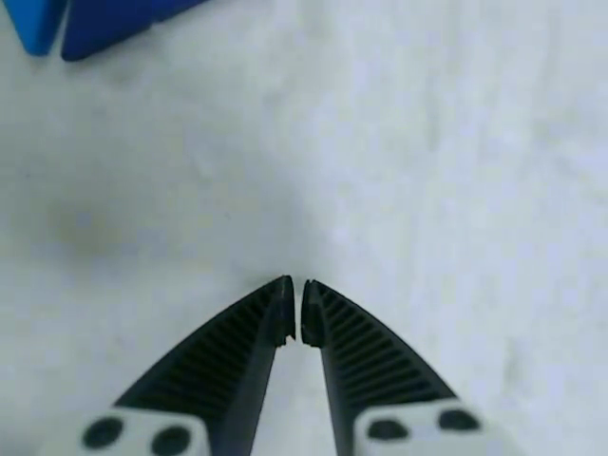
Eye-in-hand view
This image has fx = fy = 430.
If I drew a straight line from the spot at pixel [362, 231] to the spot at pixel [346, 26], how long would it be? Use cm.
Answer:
The distance is about 5.3 centimetres.
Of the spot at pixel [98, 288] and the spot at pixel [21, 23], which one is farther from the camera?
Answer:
The spot at pixel [98, 288] sits farther back.
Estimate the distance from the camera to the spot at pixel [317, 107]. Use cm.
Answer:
Close to 10.9 centimetres.
